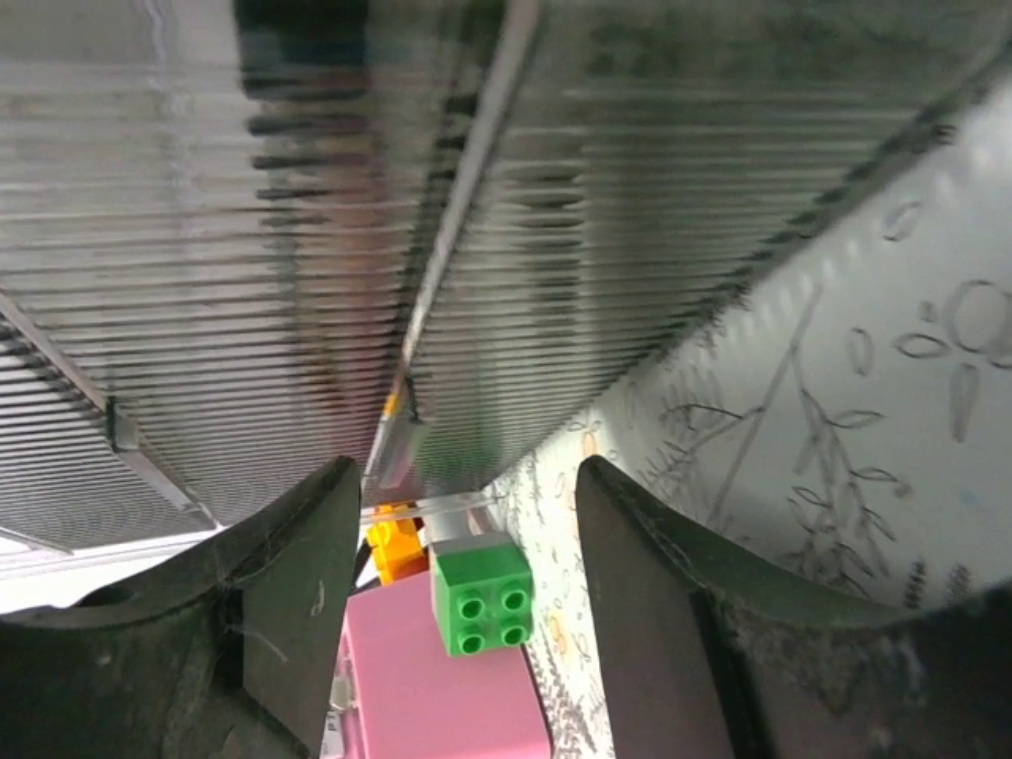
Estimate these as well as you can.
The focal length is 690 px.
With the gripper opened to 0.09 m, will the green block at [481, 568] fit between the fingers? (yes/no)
yes
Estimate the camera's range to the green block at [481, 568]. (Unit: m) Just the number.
0.251
